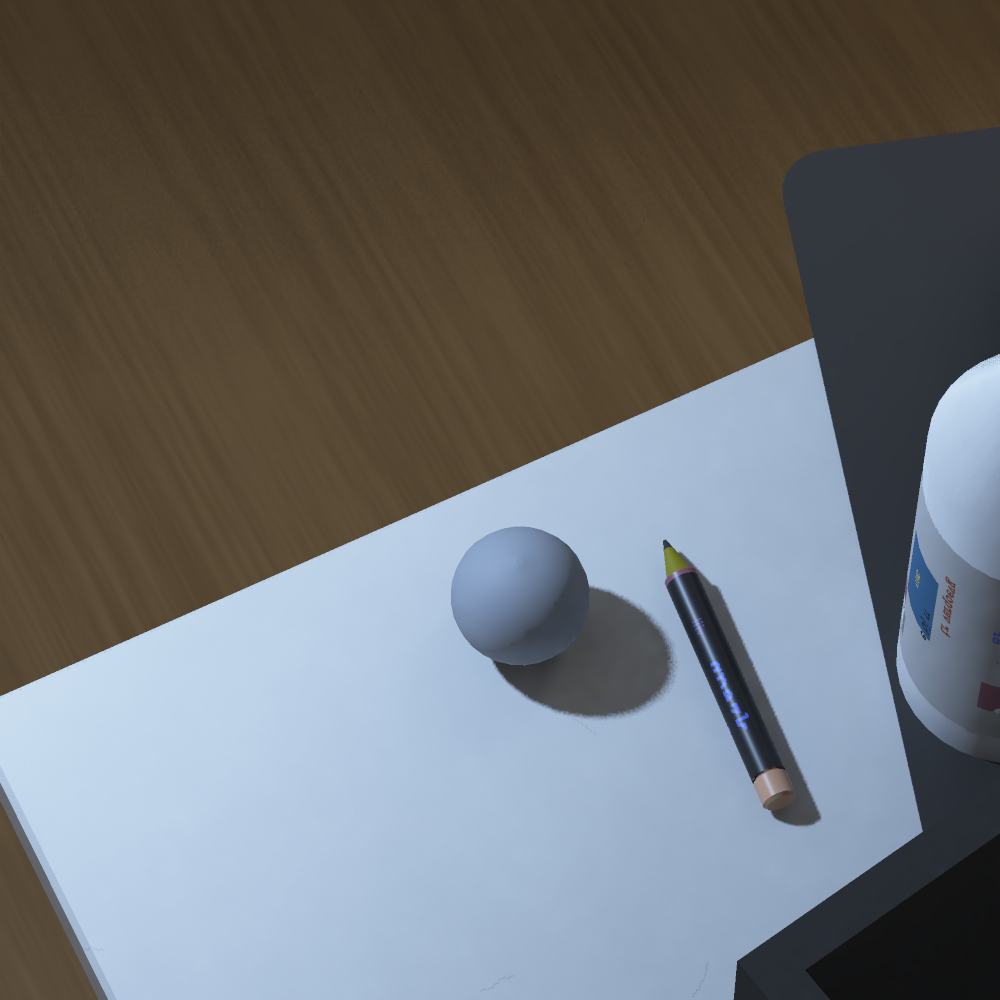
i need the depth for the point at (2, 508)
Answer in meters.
I'd estimate 2.14 m.

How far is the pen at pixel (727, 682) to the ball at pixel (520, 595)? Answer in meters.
I'd say 0.07 m.

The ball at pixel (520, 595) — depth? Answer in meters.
1.22 m from the camera.

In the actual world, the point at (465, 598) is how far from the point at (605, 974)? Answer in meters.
~0.11 m

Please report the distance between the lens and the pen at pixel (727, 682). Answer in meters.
Close to 1.24 m.

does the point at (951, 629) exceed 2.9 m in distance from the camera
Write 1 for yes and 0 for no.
0

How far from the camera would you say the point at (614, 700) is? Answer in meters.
Approximately 1.25 m.

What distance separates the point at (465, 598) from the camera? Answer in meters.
I'd estimate 1.23 m.

